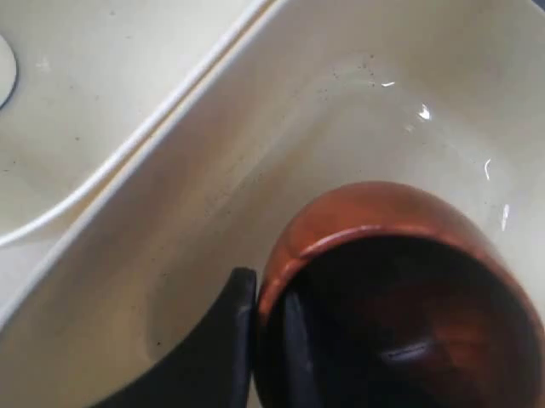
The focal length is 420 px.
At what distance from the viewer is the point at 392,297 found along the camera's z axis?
0.467ft

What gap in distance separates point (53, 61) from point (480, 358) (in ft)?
0.77

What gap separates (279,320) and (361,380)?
3.0cm

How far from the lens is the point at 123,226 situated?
0.22 m

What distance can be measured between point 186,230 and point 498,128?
6.99 inches

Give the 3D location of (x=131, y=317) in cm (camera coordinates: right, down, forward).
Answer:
(-7.3, 6.8, 22.0)

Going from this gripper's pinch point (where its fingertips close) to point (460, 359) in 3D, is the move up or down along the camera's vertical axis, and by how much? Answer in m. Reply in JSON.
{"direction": "down", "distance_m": 0.020}

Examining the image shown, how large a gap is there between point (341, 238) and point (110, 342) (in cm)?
17.0

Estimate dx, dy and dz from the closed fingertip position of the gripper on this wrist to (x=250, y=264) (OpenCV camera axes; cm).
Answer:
(-1.1, 1.0, 10.6)

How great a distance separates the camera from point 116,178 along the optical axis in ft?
0.72

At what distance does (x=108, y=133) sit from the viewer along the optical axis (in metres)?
0.23

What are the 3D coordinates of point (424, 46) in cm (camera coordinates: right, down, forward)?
(7.9, -7.3, 21.9)

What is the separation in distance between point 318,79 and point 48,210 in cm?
16.0

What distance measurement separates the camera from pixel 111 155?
0.732 feet

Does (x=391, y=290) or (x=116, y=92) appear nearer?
(x=391, y=290)

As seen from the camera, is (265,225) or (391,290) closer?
(391,290)

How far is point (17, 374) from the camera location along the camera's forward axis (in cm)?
20.9

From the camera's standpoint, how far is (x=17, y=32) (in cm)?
22.4

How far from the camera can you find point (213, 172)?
0.23 metres

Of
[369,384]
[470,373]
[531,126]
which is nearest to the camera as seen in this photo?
[369,384]

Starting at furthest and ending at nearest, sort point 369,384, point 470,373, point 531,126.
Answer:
point 531,126 > point 470,373 > point 369,384

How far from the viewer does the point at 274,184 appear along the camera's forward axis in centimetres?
23.2

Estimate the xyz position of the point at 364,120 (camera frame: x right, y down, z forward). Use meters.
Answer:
(0.054, -0.038, 0.242)

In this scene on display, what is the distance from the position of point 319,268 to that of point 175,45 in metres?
0.16

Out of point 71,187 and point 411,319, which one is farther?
point 71,187

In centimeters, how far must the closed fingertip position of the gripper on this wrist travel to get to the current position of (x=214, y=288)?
11.0

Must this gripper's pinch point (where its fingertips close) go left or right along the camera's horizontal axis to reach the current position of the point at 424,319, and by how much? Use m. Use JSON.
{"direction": "right", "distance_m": 0.050}
